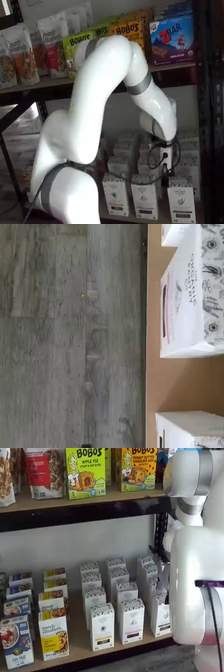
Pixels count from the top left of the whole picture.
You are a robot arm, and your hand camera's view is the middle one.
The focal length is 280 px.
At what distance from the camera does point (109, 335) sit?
18.73 inches

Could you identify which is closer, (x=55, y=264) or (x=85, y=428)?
(x=85, y=428)

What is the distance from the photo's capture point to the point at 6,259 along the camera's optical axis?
0.493m

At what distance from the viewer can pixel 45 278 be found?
19.22 inches

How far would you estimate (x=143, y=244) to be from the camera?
491 mm

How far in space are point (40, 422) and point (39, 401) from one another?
33 mm

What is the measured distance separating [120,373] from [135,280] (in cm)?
16.1

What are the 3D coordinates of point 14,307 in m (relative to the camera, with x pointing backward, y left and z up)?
(-0.482, 0.166, 0.048)

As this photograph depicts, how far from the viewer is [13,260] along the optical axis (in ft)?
1.616

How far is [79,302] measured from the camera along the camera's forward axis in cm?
48.2

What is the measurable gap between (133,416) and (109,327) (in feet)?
0.502

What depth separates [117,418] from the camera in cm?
46.1

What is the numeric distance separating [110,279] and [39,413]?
9.98 inches

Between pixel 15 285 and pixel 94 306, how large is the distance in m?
0.140

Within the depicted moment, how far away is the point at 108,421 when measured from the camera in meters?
0.460

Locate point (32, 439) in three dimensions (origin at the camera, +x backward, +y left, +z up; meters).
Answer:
(-0.454, 0.128, -0.166)

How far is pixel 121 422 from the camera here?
46.0cm

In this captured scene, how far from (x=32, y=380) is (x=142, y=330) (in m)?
0.201

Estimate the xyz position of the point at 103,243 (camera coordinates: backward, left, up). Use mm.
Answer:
(-493, 14, 160)
